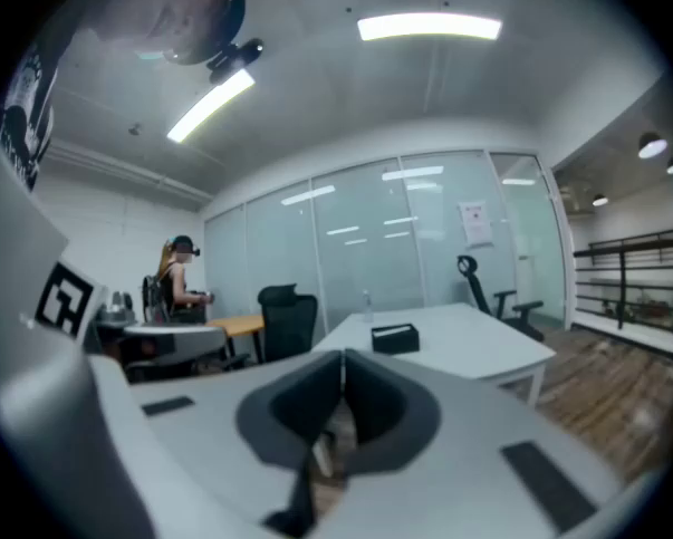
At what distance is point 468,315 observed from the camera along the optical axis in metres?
0.89

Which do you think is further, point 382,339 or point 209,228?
point 209,228

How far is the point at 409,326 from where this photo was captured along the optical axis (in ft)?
2.32

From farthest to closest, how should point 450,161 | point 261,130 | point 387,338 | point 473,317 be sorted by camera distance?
point 261,130 → point 450,161 → point 473,317 → point 387,338

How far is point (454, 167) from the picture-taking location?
4.789ft

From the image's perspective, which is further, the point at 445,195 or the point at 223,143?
the point at 223,143

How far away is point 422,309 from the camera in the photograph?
4.161 ft

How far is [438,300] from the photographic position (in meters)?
1.51

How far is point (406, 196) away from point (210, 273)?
10.503ft

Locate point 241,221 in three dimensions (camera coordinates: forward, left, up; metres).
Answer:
(2.327, 1.449, 0.732)

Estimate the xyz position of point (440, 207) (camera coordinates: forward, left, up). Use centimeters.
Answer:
(151.8, -107.8, 65.6)

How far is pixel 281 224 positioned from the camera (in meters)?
2.08

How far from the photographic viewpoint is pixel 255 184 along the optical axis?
229.4 centimetres

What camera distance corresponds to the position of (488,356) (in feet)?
1.39

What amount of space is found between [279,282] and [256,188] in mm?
1516

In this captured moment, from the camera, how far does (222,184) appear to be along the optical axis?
2.57 m

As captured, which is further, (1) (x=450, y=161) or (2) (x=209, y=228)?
(2) (x=209, y=228)

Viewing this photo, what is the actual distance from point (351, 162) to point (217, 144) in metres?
2.46

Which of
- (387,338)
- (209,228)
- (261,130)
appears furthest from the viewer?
(209,228)

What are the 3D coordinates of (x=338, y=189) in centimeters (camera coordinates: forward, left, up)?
(185.8, -2.3, 94.4)

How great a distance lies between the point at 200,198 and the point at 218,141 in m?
1.16

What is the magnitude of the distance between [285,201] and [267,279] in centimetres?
105.9

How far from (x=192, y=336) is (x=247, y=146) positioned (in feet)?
11.62
